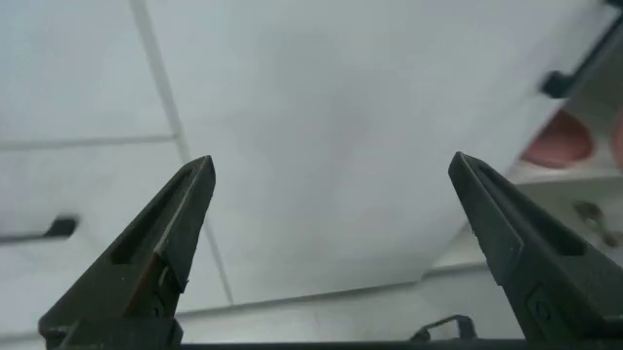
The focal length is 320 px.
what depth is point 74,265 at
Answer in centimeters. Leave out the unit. 40.7
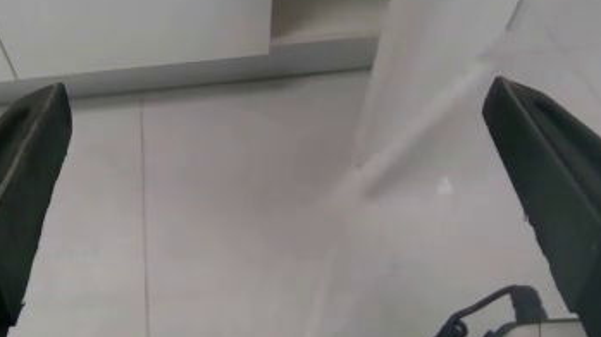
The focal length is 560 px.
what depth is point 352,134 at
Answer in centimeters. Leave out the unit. 93.8
